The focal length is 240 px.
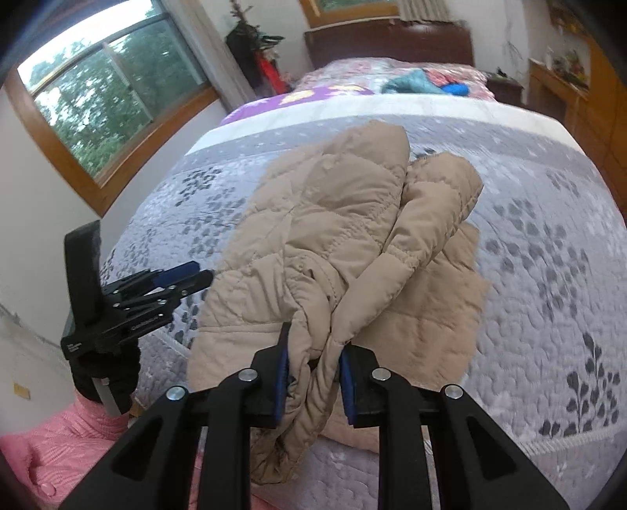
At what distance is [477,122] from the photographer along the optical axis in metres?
0.388

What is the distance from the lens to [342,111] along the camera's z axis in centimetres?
57.4

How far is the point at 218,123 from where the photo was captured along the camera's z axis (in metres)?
1.718

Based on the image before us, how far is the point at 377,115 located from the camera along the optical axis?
50.0cm

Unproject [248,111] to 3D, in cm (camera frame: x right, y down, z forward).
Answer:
(-34.6, -81.8, 104.8)

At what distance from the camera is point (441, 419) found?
0.058 metres

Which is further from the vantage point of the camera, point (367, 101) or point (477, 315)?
point (367, 101)

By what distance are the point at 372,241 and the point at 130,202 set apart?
5.394 ft

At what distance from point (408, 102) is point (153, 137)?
5.353ft

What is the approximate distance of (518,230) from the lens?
0.240 meters

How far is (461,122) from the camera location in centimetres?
40.0

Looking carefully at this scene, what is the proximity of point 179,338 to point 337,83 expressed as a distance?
214.1 cm

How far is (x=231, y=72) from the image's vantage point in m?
1.495

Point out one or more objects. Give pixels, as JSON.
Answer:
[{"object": "pink garment", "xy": [58, 450]}, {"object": "window", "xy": [105, 90]}, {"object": "jacket", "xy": [333, 235]}]

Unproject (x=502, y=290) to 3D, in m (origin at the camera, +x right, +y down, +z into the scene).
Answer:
(0.218, 0.028, 0.215)

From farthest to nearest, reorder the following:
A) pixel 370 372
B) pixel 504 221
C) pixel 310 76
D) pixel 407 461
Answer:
1. pixel 310 76
2. pixel 504 221
3. pixel 370 372
4. pixel 407 461

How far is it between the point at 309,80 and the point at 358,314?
2525 millimetres

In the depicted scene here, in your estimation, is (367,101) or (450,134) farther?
(367,101)
